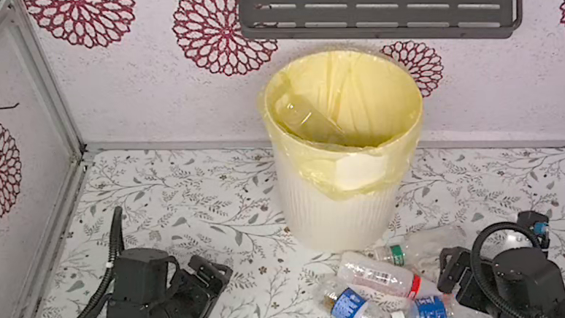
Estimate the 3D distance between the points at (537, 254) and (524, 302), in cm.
5.4
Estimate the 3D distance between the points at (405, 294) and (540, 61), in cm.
57.1
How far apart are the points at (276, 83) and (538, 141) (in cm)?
68.6
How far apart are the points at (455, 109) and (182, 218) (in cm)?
64.7
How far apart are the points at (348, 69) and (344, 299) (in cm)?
41.5
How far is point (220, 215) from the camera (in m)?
1.111
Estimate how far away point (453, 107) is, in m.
1.218
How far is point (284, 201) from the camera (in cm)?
106.6
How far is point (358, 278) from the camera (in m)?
0.963
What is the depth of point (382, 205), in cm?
96.4
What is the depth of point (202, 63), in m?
1.113
